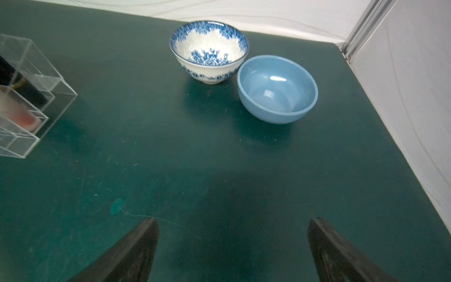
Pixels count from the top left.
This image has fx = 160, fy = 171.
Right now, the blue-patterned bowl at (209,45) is 28.2 centimeters from the gripper tips.
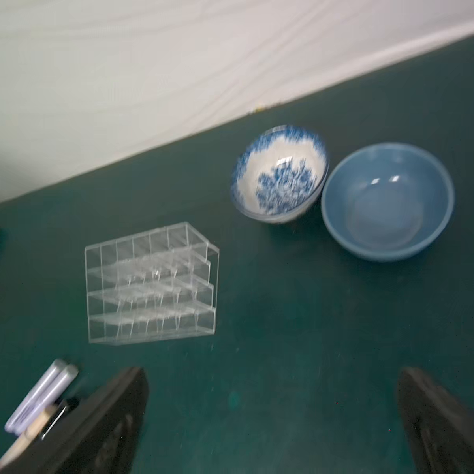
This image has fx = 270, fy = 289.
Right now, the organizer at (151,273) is 31.8 centimeters from the gripper tips.
